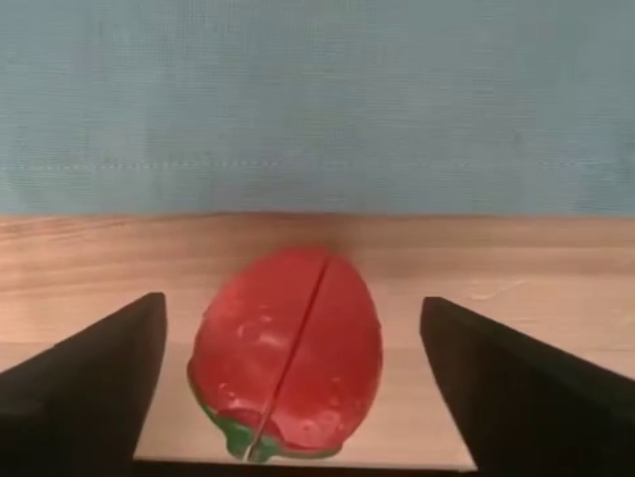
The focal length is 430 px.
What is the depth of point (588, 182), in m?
0.098
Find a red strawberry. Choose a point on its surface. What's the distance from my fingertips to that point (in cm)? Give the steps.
Where the fingertips would meet: at (302, 309), depth ≈ 10.9 cm
Red strawberry: at (285, 362), depth ≈ 8.3 cm
Ahead = object depth − fingertip depth = 8.3 − 10.9 = -2.6 cm
Right of the fingertips ≈ -0.6 cm
Down from the fingertips ≈ 0.6 cm
Distance = √(ahead² + right² + down²) = √((-2.6)² + (-0.6)² + 0.6²) = 2.7 cm
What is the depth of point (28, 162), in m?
0.109
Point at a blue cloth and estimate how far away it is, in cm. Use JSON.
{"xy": [29, 106], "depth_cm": 10.4}
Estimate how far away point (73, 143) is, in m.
0.106
